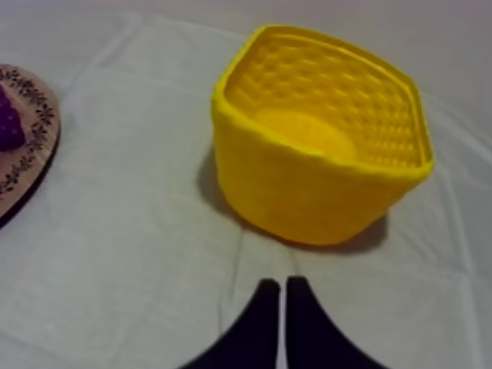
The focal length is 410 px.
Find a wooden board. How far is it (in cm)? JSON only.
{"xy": [0, 174], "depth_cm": 28.6}
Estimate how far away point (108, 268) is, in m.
0.274
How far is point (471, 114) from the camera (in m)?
0.643
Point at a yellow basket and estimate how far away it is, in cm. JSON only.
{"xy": [361, 133], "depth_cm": 45.8}
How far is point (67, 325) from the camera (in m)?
0.233
